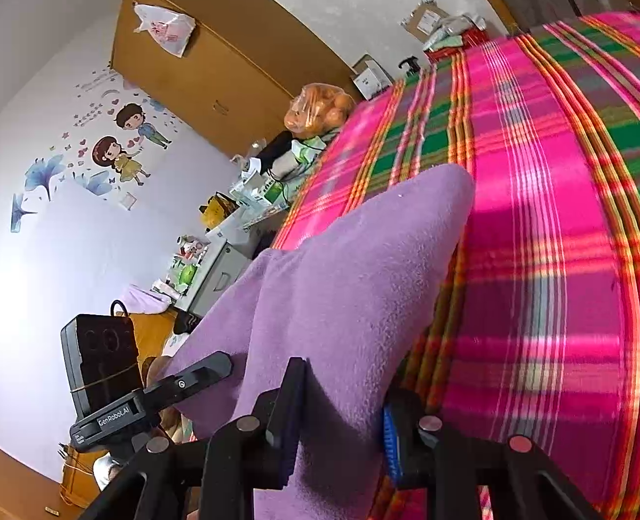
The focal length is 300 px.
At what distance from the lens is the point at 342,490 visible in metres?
0.080

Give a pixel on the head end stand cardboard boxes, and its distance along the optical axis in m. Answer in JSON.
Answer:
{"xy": [370, 76], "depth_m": 1.457}

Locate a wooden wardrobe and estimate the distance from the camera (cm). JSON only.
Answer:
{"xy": [223, 54], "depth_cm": 117.0}

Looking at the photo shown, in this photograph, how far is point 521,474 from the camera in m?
0.045

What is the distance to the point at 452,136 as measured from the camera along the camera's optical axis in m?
0.279

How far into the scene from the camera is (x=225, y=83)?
4.420ft

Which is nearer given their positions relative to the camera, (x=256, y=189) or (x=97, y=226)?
(x=256, y=189)

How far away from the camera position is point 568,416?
0.085m

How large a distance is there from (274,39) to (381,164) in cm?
142.4

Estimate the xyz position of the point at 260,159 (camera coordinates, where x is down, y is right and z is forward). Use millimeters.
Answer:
(-435, -259, 1235)

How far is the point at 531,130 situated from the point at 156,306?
164.3 centimetres

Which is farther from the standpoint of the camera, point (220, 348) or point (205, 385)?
point (220, 348)

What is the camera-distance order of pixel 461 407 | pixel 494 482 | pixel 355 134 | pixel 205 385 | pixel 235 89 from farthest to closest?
pixel 235 89 → pixel 355 134 → pixel 205 385 → pixel 461 407 → pixel 494 482

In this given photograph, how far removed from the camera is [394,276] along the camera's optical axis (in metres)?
0.107

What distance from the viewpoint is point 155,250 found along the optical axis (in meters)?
1.615

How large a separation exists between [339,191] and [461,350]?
291mm

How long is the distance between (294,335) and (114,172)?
1951 mm

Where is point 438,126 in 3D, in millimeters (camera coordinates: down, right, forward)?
(-162, 137, 313)

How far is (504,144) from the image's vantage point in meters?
0.215
